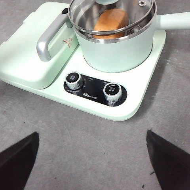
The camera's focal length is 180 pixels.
Hey, is the steamer at (120, 52) within 42 centimetres of your fingertips right now?
Answer: Yep
Hey, is the orange-brown potato at (110, 20) within 64 centimetres of your fingertips right now?
Answer: Yep
